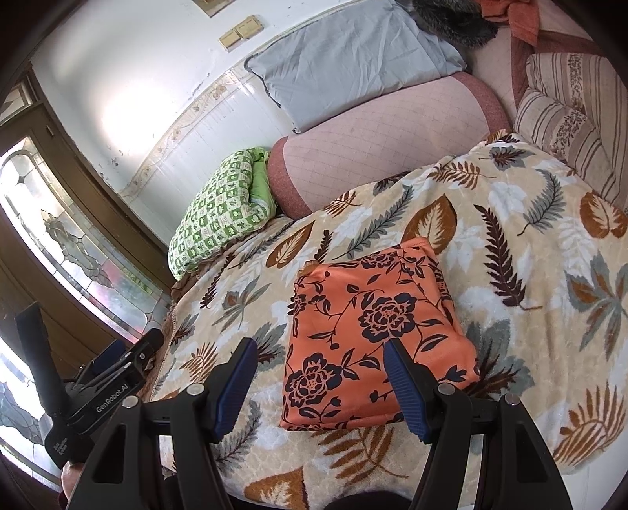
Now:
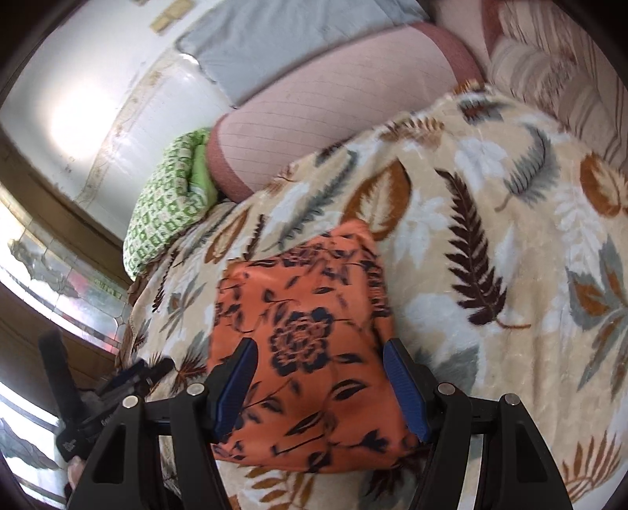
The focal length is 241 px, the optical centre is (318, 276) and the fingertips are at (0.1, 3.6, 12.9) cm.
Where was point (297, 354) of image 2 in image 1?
[386, 326]
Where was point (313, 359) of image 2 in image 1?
[401, 327]
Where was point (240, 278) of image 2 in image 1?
[320, 276]
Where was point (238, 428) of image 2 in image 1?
[334, 386]
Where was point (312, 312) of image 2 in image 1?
[395, 297]
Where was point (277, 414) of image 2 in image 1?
[374, 370]
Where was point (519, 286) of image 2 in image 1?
[533, 283]
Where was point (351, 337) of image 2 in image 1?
[430, 310]
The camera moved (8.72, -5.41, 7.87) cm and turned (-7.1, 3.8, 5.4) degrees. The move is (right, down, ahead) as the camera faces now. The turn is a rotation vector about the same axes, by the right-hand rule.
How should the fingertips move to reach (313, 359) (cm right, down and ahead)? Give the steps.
Same point in image 1: (401, 327)
Lens distortion: too large to triangulate
Estimated depth ≈ 19.7 cm
Right of the camera ≈ -0.4 cm
Down from the camera ≈ 7.1 cm
From the fingertips = (right, down, depth) - fingertips = (-0.4, 7.1, 19.7) - (0.1, 3.6, 12.9) = (-0.5, 3.5, 6.8) cm
Is that point where the fingertips would close? no
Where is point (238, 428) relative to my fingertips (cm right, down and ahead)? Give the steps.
Same point in image 1: (334, 386)
Lens distortion: too large to triangulate
Estimated depth ≈ 19.0 cm
Right of the camera ≈ -7.7 cm
Down from the camera ≈ 14.7 cm
From the fingertips = (right, down, depth) - fingertips = (-7.7, 14.7, 19.0) - (0.1, 3.6, 12.9) = (-7.8, 11.1, 6.1) cm
Is that point where the fingertips would close? no
